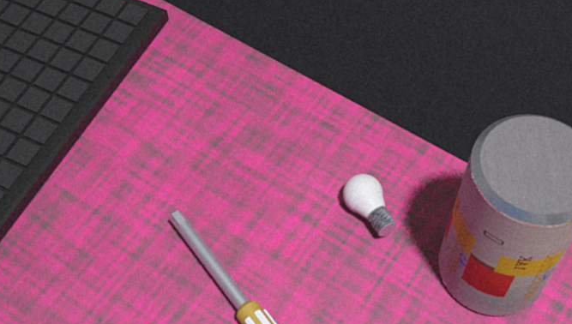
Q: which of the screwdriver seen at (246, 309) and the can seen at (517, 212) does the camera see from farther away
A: the screwdriver
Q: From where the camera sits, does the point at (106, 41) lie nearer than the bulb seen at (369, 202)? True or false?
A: false
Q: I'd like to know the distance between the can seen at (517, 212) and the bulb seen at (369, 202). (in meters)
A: 0.133 metres
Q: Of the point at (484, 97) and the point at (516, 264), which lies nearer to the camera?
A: the point at (516, 264)
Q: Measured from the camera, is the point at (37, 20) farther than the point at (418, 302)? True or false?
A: true
